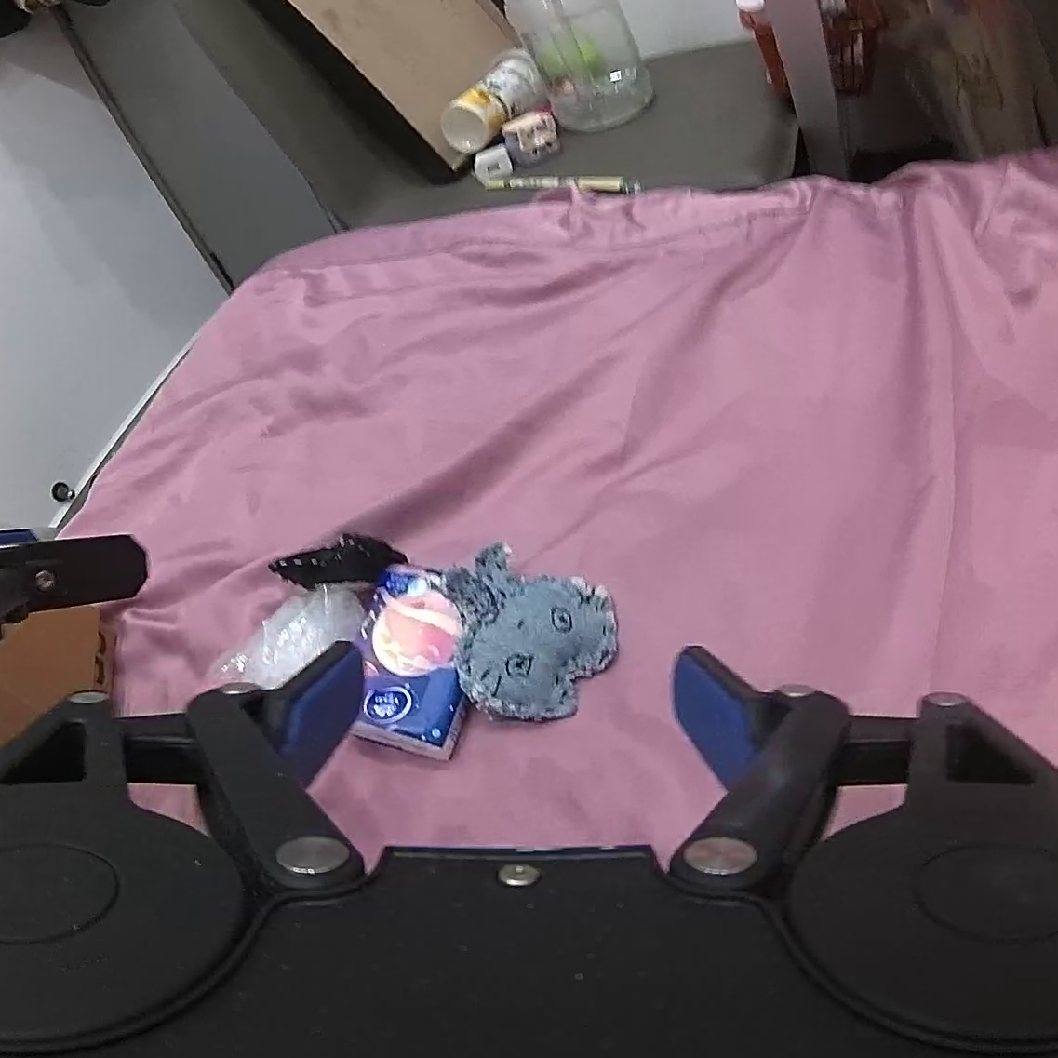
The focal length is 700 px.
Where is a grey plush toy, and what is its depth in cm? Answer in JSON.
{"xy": [532, 633], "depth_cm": 26.0}
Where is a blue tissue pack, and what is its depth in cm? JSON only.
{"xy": [408, 637], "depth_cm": 27.6}
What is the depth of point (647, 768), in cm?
22.6
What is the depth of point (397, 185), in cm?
72.8
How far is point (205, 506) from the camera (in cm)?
42.9
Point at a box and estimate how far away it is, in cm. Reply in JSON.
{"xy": [57, 654], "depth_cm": 32.3}
